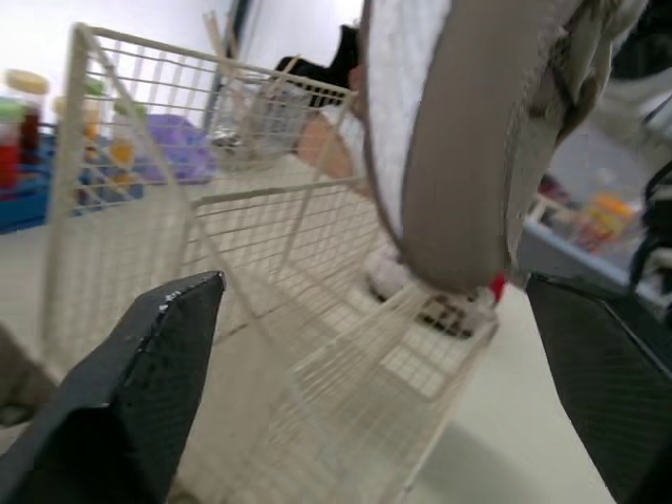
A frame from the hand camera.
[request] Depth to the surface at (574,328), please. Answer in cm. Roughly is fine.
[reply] 8
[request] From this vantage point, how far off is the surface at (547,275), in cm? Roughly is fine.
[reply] 9
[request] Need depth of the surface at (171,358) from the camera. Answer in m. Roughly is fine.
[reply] 0.07
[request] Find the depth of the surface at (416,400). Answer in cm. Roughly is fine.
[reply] 40
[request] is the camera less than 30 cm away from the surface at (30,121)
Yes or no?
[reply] no
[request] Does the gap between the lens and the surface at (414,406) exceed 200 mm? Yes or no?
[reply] yes
